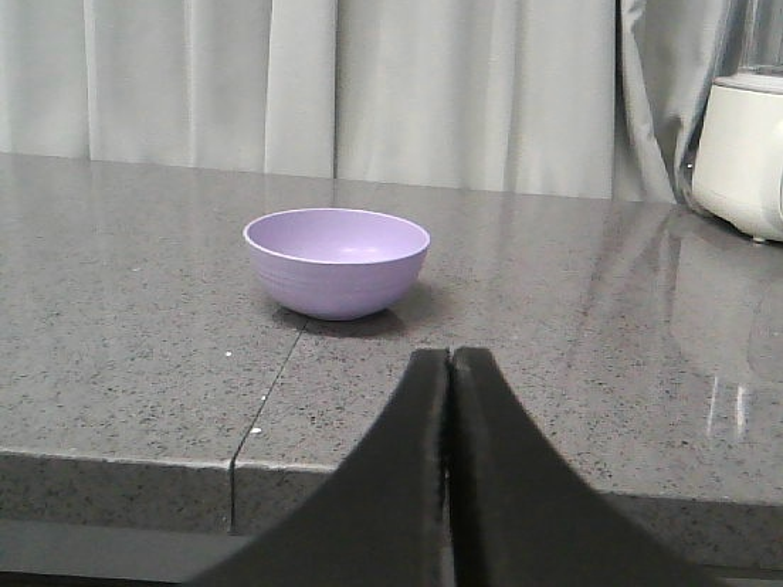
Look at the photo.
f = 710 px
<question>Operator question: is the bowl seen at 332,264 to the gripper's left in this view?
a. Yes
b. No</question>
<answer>a. Yes</answer>
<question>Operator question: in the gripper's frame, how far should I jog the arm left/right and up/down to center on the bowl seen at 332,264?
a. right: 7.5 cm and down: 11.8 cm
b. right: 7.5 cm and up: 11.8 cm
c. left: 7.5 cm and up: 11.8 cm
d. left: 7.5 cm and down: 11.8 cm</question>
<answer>d. left: 7.5 cm and down: 11.8 cm</answer>
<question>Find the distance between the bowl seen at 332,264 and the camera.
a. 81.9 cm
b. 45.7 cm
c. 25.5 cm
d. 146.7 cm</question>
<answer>b. 45.7 cm</answer>
